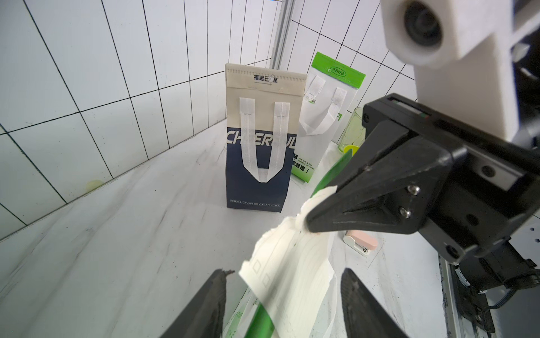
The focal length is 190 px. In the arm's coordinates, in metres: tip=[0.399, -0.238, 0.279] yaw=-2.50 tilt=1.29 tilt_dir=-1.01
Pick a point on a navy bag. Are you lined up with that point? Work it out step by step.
Navy bag: at (257, 163)
Where the gripper would land if lowered straight down: (272, 287)
Gap right in the picture ≈ -0.006 m
Gap up in the picture ≈ 0.216 m
Picture right, in the arm's axes = (cos(yaw), sin(yaw)) = (cos(-2.50), sin(-2.50)) = (-0.801, -0.598)
Picture up, in the arm's axes = (-sin(yaw), cos(yaw)) = (0.598, -0.801)
Move = gap right * picture right + gap up * picture up = -0.006 * (-0.801, -0.598) + 0.216 * (0.598, -0.801) = (0.134, -0.169) m
Goal = tip + move = (0.399, -0.238) + (0.134, -0.169) = (0.533, -0.407) m
Length of the move = sqrt(0.134^2 + (-0.169)^2) = 0.216 m
Lined up (within 0.02 m)? 0.216 >= 0.02, so no
